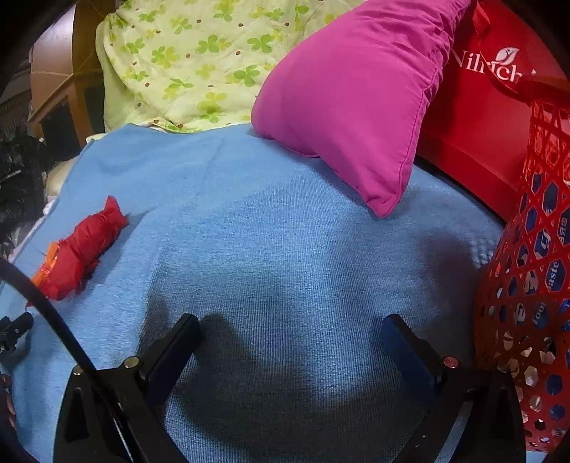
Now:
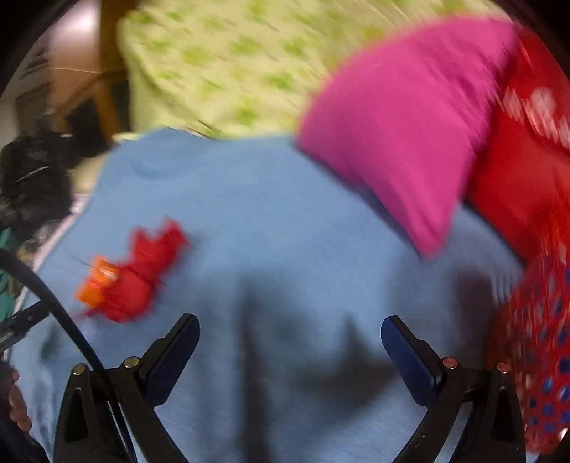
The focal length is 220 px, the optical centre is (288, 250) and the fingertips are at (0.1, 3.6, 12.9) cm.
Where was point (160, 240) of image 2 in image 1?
[99, 217]
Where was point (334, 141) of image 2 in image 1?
[281, 114]
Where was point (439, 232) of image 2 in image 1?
[395, 186]
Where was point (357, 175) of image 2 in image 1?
[305, 144]
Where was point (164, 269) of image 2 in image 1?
[97, 244]
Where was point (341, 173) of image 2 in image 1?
[291, 147]
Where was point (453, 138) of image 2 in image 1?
[401, 84]
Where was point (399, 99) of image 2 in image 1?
[341, 58]
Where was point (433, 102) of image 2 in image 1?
[377, 54]
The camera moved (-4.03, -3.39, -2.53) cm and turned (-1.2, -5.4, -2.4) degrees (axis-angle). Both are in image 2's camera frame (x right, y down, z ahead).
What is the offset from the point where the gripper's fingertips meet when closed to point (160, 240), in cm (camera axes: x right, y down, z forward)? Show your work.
Match in image 1: (99, 217)
Lens distortion: too large to triangulate
Estimated depth ≈ 18.1 cm
Right of the camera ≈ -12.0 cm
Down from the camera ≈ -1.0 cm
Offset = (right, down, depth) - fingertips = (-12.0, -1.0, 18.1) - (0.1, 3.6, 12.9) = (-12.1, -4.6, 5.2) cm
Would closing now pinch that exact spot? no
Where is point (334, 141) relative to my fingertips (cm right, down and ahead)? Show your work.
Match in image 1: (281, 114)
Lens distortion: too large to triangulate
Estimated depth ≈ 27.5 cm
Right of the camera ≈ 6.4 cm
Down from the camera ≈ -15.2 cm
Offset = (right, down, depth) - fingertips = (6.4, -15.2, 27.5) - (0.1, 3.6, 12.9) = (6.3, -18.8, 14.6) cm
Would closing now pinch that exact spot? no
